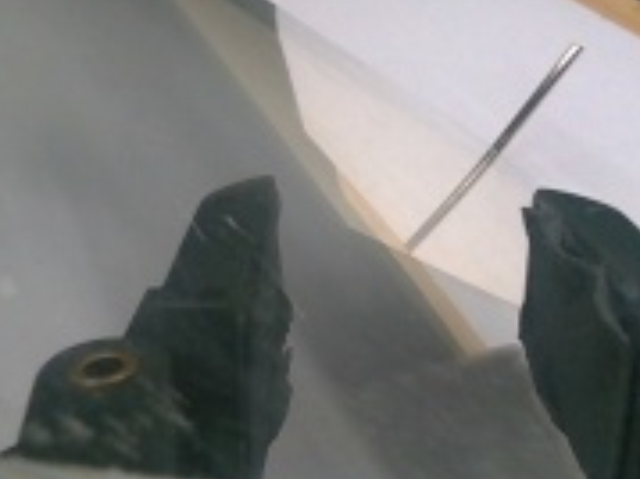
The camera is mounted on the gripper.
Weighing the spot at [230, 280] against the spot at [591, 169] for camera distance, the nearer is the spot at [230, 280].
In this image, the depth of the spot at [237, 387] is roughly 73 mm.
From the camera's viewpoint, the closer of the spot at [230, 323] and the spot at [541, 148] is the spot at [230, 323].
The spot at [591, 294] has a depth from the camera of 81 mm.
Relative to the camera, the spot at [520, 134] sits at a depth of 419 mm.
The straight-line distance between the spot at [237, 387] and the spot at [591, 294] is 38 mm.
